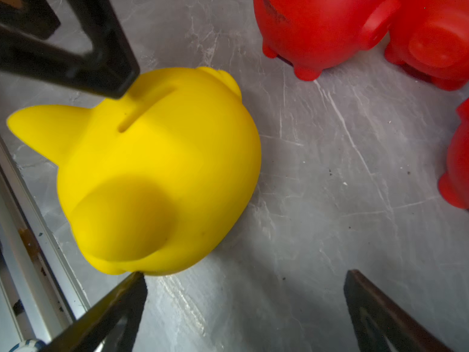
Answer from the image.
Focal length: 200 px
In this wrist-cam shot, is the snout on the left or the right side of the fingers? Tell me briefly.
Confirmed: right.
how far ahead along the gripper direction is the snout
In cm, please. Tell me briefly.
Approximately 9.6cm.
